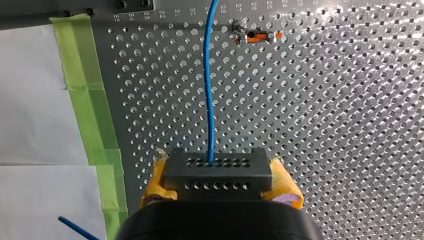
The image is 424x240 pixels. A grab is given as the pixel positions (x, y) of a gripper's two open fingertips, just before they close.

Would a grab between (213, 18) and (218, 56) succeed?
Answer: No

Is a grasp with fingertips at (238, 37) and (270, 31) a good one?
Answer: No

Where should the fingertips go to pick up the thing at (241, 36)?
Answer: [[253, 51], [254, 17]]

